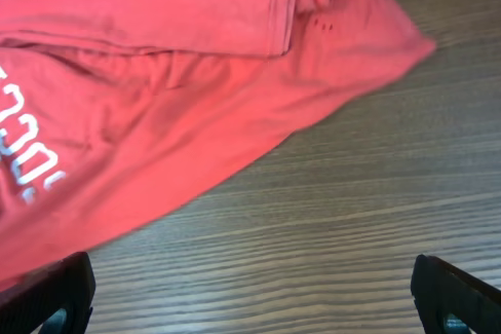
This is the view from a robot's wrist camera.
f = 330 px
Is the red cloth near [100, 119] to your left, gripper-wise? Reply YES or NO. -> YES
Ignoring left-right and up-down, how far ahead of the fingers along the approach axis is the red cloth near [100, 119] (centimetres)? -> 21.3 centimetres
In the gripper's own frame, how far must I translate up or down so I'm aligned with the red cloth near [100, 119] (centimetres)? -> 3.1 centimetres down
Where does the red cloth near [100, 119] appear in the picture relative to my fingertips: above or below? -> above
